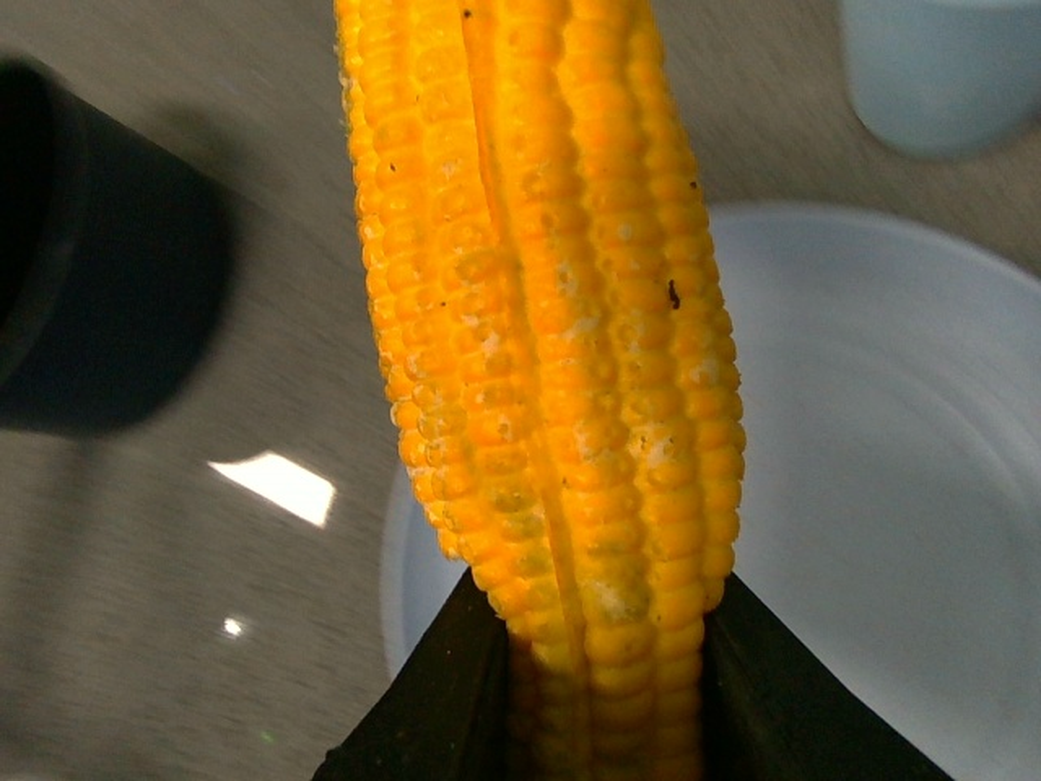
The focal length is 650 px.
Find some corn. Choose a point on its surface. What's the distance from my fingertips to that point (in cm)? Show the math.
Where the fingertips would meet: pixel (571, 543), depth ≈ 10.0 cm
Corn: pixel (550, 324), depth ≈ 7.3 cm
Forward = object depth − fingertip depth = 7.3 − 10.0 = -2.7 cm
Right of the fingertips ≈ -0.5 cm
Down from the fingertips ≈ -3.1 cm
Straight-line distance = √(forward² + right² + down²) = √((-2.7)² + (-0.5)² + (-3.1)²) = 4.1 cm
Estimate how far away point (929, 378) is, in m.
0.193
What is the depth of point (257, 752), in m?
0.271
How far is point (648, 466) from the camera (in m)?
0.074
